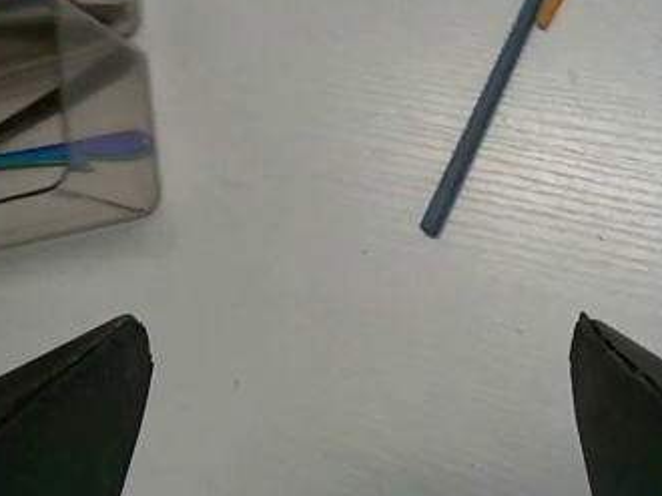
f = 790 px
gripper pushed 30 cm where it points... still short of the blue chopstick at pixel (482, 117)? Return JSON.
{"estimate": false}

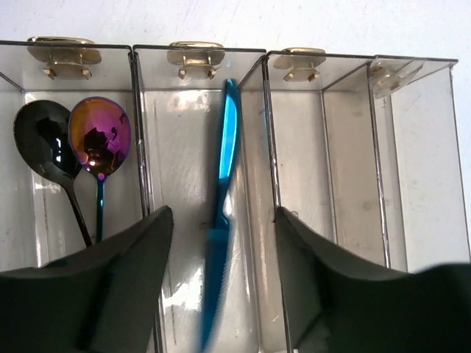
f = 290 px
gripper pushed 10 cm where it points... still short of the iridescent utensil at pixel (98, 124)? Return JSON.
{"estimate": false}

